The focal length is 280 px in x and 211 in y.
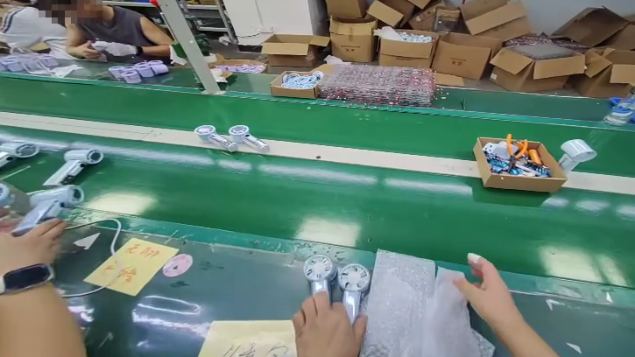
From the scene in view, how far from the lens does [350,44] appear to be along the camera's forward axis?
2767mm

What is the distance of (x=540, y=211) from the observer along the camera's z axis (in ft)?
2.27

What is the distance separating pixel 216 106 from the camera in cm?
132.0

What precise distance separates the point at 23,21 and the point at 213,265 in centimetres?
245.2

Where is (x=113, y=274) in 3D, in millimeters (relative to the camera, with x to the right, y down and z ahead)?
(-390, 234, 708)

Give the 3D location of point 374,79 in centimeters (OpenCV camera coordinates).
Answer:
(22.9, -53.6, 102.9)

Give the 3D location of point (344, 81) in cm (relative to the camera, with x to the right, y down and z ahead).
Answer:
(10.4, -52.5, 104.7)

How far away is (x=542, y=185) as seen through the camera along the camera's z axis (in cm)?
69.1

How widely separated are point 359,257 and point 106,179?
79.2cm

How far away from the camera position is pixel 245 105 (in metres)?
1.27

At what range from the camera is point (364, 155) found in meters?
0.88

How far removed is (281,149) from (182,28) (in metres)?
0.69

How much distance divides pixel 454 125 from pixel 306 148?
0.69 metres

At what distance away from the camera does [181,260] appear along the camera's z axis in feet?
2.29

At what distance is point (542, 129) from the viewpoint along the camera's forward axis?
1.05 metres

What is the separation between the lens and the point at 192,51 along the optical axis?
1033 millimetres

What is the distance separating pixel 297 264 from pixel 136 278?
31.2 centimetres
